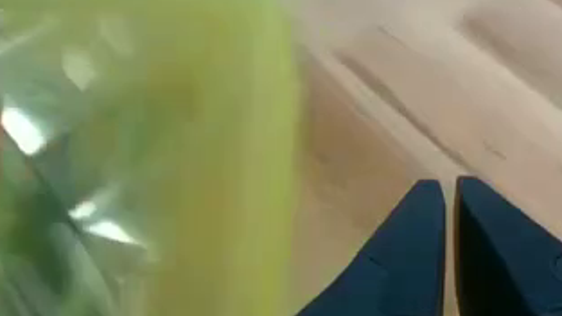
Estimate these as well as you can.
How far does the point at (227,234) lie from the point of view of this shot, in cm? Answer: Approximately 18.6 cm.
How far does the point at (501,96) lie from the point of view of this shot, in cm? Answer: Approximately 21.5 cm.
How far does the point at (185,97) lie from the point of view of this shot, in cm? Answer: Approximately 21.0 cm.
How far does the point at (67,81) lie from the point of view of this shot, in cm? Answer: Approximately 21.6 cm.
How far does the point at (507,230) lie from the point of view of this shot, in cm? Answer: Approximately 7.7 cm.
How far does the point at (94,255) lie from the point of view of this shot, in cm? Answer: Approximately 18.7 cm.
